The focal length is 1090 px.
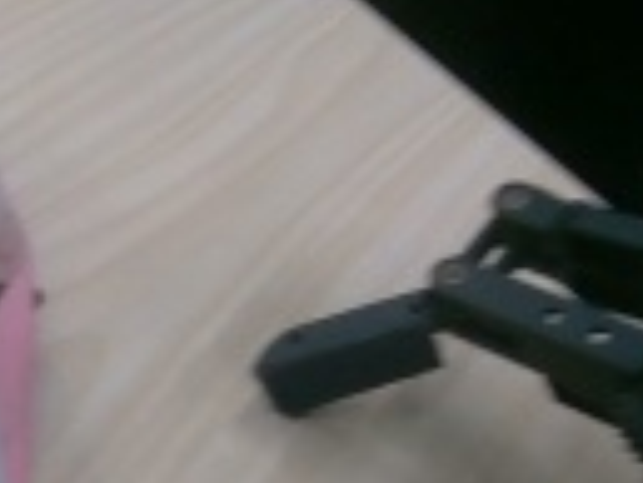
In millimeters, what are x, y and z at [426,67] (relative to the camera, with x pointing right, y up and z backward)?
(33, 58, -396)

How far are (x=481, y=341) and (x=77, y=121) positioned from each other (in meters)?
0.121

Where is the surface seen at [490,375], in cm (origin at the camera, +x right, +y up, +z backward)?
(4.5, -3.7, -30.7)

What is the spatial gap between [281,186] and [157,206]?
0.044 m

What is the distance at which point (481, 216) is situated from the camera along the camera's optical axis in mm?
355

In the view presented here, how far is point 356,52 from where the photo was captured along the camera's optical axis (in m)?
0.380

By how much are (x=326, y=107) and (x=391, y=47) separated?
0.173 feet

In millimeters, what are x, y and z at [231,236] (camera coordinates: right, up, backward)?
(-24, 1, -291)

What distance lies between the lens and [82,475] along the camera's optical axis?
220 mm

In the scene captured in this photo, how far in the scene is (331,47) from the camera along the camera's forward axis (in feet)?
1.232

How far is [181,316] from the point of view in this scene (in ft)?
0.864

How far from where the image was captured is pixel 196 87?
32.5 centimetres

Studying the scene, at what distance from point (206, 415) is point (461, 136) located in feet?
0.542

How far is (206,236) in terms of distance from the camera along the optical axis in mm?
286

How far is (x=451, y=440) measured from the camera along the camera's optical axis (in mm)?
284

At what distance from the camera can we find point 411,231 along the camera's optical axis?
1.090 feet
